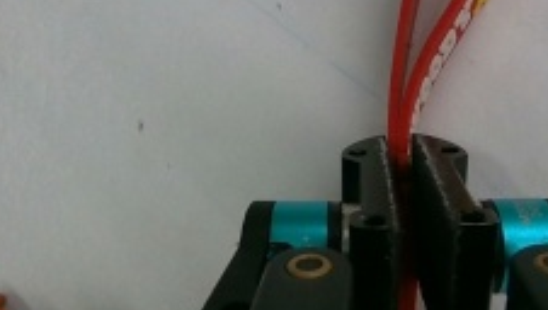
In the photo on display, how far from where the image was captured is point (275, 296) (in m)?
0.07

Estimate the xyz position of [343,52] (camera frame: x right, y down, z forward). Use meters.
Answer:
(0.016, -0.024, 0.120)

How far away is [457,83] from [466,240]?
5.0 centimetres

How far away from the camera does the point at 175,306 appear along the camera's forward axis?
120 mm

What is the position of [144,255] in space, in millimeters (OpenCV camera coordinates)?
(-29, 23, 125)

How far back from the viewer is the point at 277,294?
65mm

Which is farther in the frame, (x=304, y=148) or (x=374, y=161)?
(x=304, y=148)

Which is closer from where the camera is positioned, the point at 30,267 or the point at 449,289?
the point at 449,289

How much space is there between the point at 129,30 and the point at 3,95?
0.123 feet

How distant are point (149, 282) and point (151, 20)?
64 millimetres

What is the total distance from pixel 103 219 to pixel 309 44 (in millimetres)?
63

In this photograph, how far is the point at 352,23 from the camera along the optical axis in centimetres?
12.1

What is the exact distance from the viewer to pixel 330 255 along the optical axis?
7.2cm

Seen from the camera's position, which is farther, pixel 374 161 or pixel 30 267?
pixel 30 267

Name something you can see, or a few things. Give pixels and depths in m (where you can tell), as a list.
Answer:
- red strap (449, 6)
- white mat (71, 54): 0.142 m

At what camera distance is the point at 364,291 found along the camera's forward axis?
0.246ft

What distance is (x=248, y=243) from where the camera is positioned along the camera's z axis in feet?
0.28

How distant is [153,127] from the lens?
13.1 centimetres
